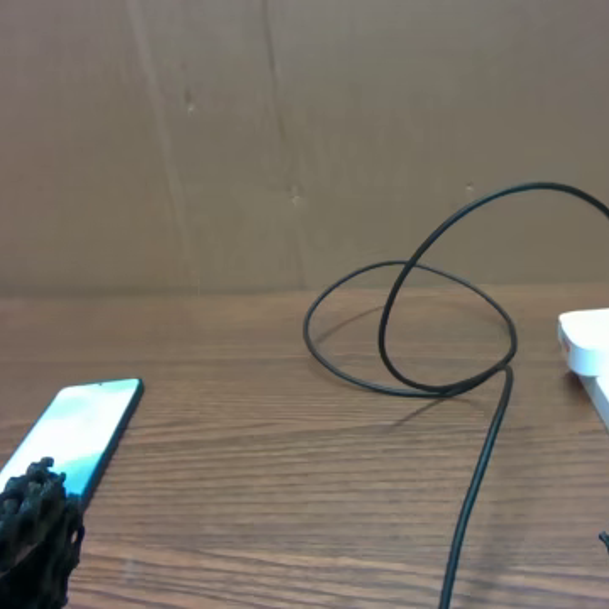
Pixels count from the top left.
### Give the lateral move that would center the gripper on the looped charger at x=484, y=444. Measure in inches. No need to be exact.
3 inches to the right

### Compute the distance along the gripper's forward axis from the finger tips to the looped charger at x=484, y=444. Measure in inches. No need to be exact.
9 inches

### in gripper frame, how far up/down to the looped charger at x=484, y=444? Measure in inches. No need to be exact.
7 inches down

